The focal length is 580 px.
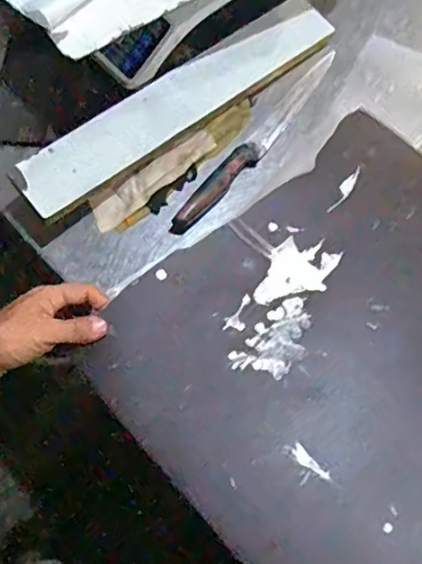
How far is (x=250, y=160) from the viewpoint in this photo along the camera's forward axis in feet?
2.213

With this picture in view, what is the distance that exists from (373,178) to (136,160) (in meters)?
0.253

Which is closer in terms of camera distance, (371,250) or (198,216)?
(371,250)

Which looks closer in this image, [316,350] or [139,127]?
[316,350]

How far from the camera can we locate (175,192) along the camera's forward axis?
25.62 inches

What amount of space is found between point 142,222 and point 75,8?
9.05 inches

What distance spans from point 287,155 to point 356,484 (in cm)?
37.3

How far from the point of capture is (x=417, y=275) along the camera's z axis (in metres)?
0.573

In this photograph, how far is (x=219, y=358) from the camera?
0.526 metres

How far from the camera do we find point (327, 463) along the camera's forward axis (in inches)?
19.57

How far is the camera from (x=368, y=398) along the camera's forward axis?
1.726 ft

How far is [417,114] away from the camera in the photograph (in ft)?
2.149

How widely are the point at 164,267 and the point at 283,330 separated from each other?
0.413 feet

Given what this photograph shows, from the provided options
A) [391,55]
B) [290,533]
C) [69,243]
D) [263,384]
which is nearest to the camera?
[290,533]

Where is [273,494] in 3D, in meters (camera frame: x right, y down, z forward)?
(0.050, 0.173, 0.479)

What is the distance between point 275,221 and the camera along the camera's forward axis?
573 millimetres

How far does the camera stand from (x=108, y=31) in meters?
0.579

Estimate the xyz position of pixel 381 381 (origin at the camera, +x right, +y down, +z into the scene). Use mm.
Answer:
(153, 89, 533)

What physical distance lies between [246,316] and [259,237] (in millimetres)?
81

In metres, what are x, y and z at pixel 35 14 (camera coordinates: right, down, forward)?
(-0.179, -0.273, 0.580)

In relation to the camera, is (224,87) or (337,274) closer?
(337,274)

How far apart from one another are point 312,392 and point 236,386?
0.068 metres

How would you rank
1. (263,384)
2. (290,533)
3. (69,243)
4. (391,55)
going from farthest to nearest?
(391,55) > (69,243) > (263,384) > (290,533)
